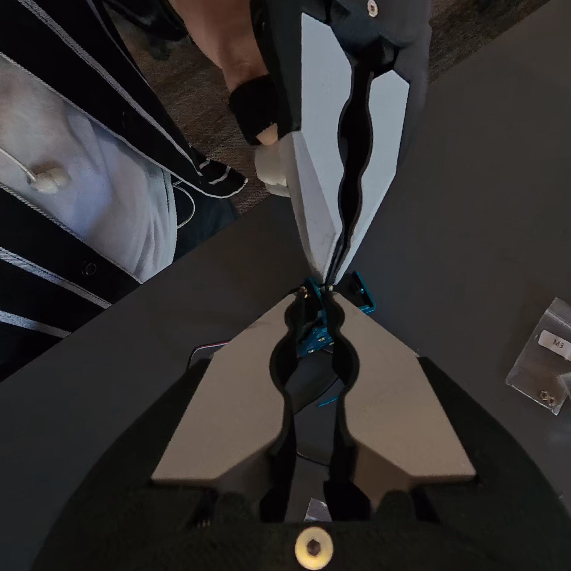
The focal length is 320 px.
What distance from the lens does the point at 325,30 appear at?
0.449ft

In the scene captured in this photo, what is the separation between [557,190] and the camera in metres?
0.206

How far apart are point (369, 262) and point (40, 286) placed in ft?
0.717

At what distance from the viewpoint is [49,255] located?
23.2 centimetres

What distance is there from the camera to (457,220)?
210 millimetres

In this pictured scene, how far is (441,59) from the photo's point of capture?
1415mm

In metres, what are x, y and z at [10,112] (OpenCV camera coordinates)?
(-0.139, -0.085, 0.197)

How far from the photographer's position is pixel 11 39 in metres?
0.190

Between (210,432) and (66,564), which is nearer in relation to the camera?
(66,564)

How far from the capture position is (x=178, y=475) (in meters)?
0.063

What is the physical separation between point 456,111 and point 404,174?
58 mm

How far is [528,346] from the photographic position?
187 mm

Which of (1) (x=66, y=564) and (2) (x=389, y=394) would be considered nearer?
(1) (x=66, y=564)

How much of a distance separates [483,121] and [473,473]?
0.795 feet

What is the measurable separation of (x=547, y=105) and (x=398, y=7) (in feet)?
0.483

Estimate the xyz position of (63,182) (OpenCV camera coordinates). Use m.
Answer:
(-0.130, -0.058, 0.220)

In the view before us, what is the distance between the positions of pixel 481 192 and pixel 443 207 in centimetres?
2.8

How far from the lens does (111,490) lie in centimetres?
6.2

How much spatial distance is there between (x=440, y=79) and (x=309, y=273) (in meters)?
0.162

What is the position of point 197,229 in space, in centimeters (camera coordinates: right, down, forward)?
(-10.2, -6.2, 42.1)
